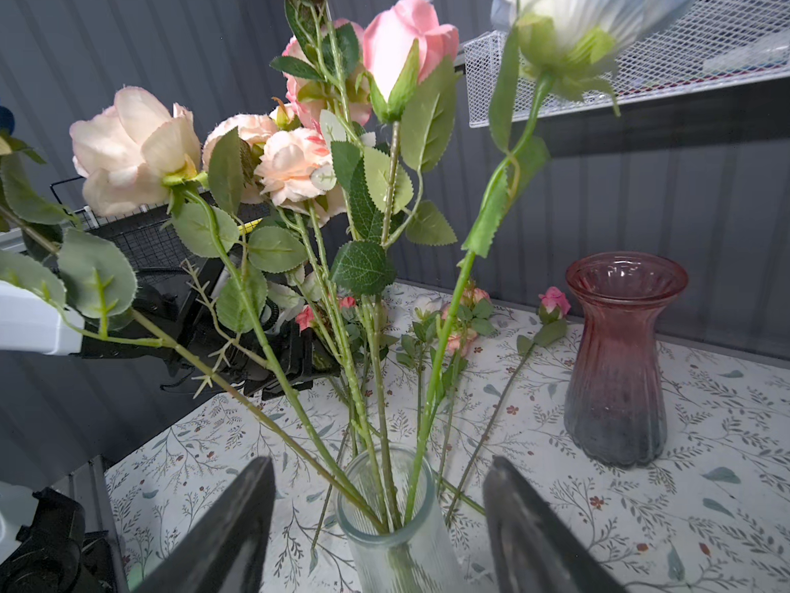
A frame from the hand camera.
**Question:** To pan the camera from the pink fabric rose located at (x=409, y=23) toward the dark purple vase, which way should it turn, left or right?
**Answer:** Right

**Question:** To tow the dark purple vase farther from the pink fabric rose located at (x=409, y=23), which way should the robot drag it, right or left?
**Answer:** Right

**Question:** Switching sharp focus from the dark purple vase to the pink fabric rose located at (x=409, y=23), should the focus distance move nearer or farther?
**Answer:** Nearer

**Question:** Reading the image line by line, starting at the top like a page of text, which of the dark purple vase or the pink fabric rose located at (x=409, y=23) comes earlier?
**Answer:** The pink fabric rose

